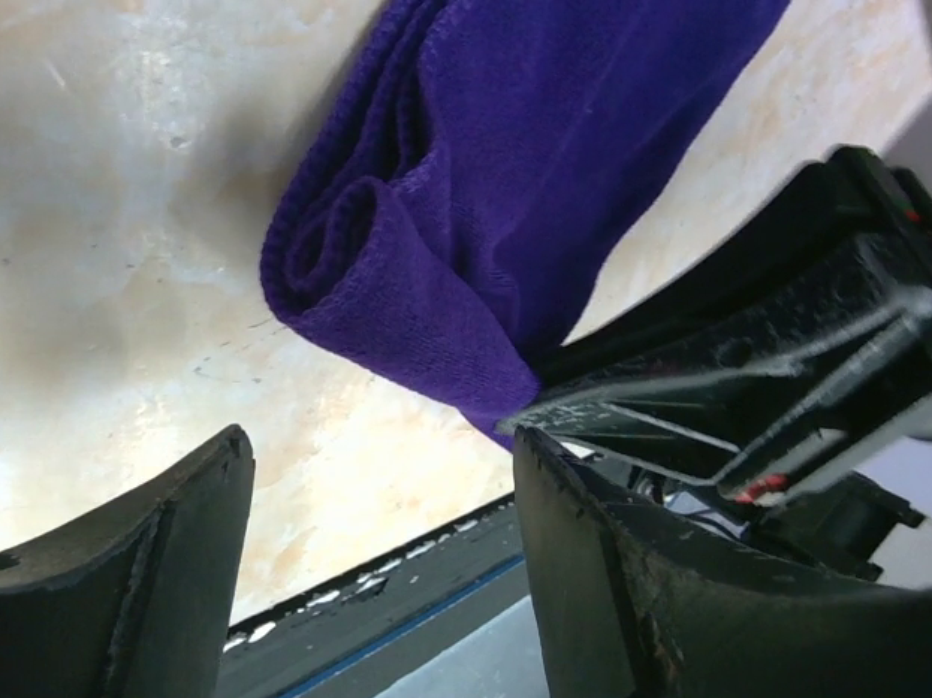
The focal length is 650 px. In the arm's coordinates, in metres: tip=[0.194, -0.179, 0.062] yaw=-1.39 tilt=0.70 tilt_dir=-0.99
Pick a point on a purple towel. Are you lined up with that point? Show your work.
Purple towel: at (522, 111)
Where the gripper would land if it went straight down: (263, 337)
Error right in the image ≈ 0.078 m
Error up in the image ≈ 0.054 m
Image right, in the arm's axes = (cos(yaw), sin(yaw)) = (cos(-1.39), sin(-1.39)) = (0.180, -0.984)
Image up, in the arm's axes = (-sin(yaw), cos(yaw)) = (0.984, 0.180)
Move = error right × image right + error up × image up = 0.078 × (0.180, -0.984) + 0.054 × (0.984, 0.180) = (0.067, -0.067) m
Goal = tip + move = (0.194, -0.179) + (0.067, -0.067) = (0.261, -0.246) m
Length of the move = √(0.067² + (-0.067)²) = 0.095 m
Lined up (within 0.02 m)? 0.095 ≥ 0.02, so no
